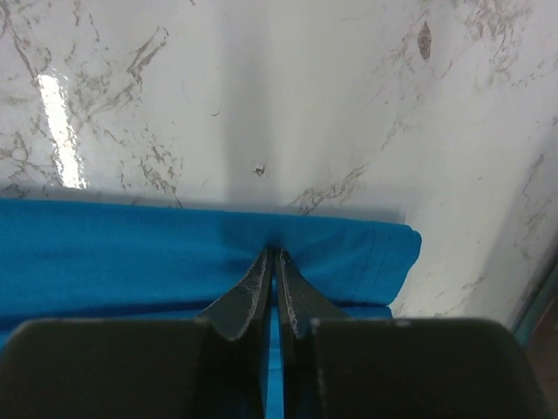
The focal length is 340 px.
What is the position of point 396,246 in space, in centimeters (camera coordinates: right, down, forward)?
(5.3, 1.6, 15.3)

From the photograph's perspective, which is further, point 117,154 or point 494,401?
point 117,154

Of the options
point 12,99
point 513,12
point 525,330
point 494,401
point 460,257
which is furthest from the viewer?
point 525,330

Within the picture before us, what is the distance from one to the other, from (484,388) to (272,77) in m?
0.116

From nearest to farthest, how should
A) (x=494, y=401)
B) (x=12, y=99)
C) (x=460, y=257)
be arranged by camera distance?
(x=494, y=401) → (x=12, y=99) → (x=460, y=257)

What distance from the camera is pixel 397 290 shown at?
0.165 metres

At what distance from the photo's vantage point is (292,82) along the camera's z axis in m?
0.126

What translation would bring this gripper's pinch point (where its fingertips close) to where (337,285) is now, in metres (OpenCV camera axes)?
(0.030, 0.014, 0.008)

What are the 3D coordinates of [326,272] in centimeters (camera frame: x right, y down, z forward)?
(2.2, 2.8, 15.3)

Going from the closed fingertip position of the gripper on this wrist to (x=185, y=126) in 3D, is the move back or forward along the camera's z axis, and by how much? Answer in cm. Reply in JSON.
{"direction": "back", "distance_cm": 2.4}

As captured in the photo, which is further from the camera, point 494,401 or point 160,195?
point 160,195

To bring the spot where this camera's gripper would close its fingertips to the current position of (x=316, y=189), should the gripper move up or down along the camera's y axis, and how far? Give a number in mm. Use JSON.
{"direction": "up", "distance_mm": 30}

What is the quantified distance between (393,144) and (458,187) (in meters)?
0.045

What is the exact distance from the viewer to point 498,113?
15.1 cm

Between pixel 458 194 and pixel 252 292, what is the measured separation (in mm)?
122

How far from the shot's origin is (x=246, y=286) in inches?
3.96

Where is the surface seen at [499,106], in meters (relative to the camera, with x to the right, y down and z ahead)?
(0.099, -0.046, 0.150)

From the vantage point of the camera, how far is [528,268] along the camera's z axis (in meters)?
0.201

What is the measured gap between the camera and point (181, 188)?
0.135 m

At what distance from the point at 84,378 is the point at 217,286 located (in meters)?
0.119

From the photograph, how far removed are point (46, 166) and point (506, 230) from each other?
0.715 feet

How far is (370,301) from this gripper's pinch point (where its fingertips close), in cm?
5.5

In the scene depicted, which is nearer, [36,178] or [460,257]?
[36,178]

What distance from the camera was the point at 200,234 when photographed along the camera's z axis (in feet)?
0.446

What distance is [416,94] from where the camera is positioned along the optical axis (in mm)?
139

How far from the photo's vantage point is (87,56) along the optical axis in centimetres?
10.9

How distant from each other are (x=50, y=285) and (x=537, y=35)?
8.72 inches
